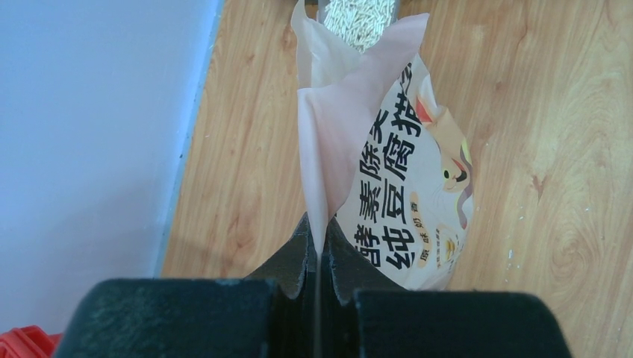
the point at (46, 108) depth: 39.6 cm
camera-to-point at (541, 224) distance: 31.4 cm
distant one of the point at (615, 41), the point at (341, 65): the point at (615, 41)
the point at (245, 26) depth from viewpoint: 51.5 cm
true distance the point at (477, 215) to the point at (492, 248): 3.7 cm
